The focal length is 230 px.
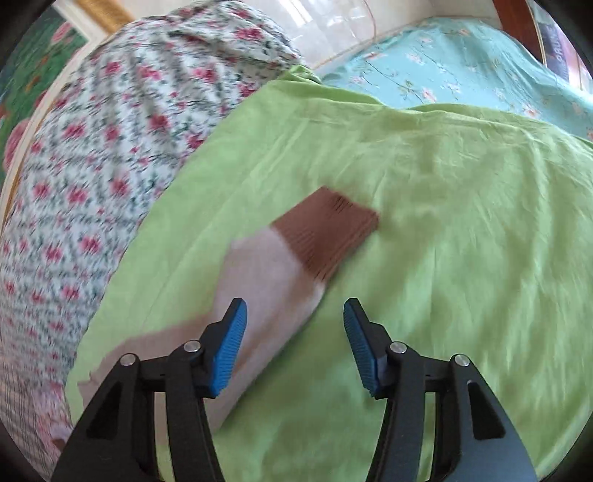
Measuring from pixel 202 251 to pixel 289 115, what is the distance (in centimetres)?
22.2

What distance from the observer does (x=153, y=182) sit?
13.43 inches

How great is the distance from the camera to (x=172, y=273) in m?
0.270

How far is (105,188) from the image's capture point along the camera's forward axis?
11.89 inches

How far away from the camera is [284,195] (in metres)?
0.239

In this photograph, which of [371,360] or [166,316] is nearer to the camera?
[371,360]

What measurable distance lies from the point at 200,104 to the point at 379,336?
16.52 inches

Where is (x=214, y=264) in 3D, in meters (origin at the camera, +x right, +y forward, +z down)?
(-0.088, 0.241, 0.021)

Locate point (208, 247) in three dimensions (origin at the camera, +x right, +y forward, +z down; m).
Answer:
(-0.100, 0.254, 0.002)

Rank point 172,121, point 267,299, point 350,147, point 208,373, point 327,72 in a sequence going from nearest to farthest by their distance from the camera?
1. point 208,373
2. point 267,299
3. point 350,147
4. point 172,121
5. point 327,72

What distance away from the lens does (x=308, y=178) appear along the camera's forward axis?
234 millimetres

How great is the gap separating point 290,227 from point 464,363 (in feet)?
0.466

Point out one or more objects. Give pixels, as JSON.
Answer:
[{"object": "green sheet", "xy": [444, 207]}, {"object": "turquoise flowered sheet", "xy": [463, 62]}]

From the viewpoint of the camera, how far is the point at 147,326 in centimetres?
25.3

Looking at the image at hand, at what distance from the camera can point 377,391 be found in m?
0.060

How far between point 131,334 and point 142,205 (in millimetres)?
225

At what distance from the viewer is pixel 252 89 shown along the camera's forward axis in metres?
0.342

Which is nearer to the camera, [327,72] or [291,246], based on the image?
[291,246]
